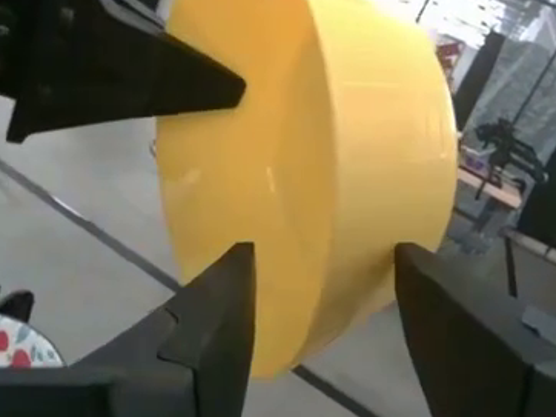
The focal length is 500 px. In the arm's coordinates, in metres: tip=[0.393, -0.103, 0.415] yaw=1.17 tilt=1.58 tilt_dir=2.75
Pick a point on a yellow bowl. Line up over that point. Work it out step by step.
Yellow bowl: at (312, 173)
Where the gripper would land: (327, 259)
Error right in the image ≈ -0.001 m
Error up in the image ≈ 0.053 m
Image right, in the arm's axes = (cos(yaw), sin(yaw)) = (cos(1.17), sin(1.17)) = (0.390, 0.921)
Image up, in the arm's axes = (-sin(yaw), cos(yaw)) = (-0.921, 0.390)
Move = error right × image right + error up × image up = -0.001 × (0.390, 0.921) + 0.053 × (-0.921, 0.390) = (-0.049, 0.020) m
Target = tip + move = (0.393, -0.103) + (-0.049, 0.020) = (0.344, -0.083) m
Length of the move = √((-0.049)² + 0.020²) = 0.053 m
Lined up before the move (within 0.02 m)? 0.053 ≥ 0.02, so no
